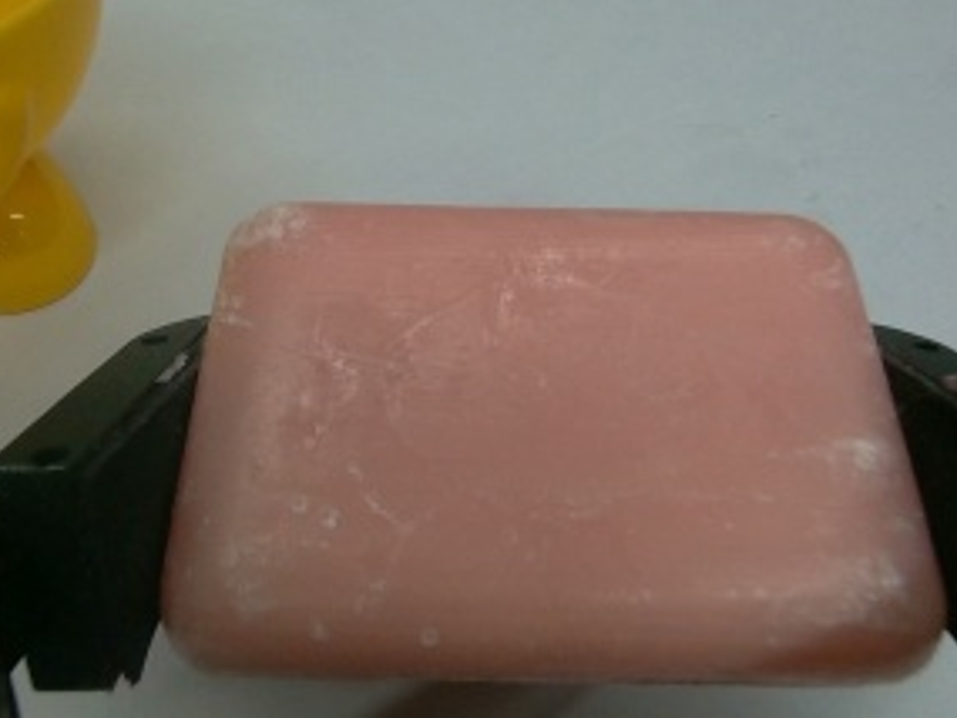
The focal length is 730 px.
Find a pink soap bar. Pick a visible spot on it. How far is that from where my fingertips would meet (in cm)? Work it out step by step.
Where the fingertips would meet: at (515, 364), depth ≈ 11.4 cm
Pink soap bar: at (549, 474), depth ≈ 7.2 cm
Forward = object depth - fingertip depth = 7.2 - 11.4 = -4.2 cm
Right of the fingertips ≈ 0.0 cm
Down from the fingertips ≈ 0.8 cm
Total distance = √(forward² + right² + down²) = √((-4.2)² + 0.0² + 0.8²) = 4.3 cm
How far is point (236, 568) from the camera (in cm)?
6.8
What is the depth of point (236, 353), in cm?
7.9
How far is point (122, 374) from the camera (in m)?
0.079
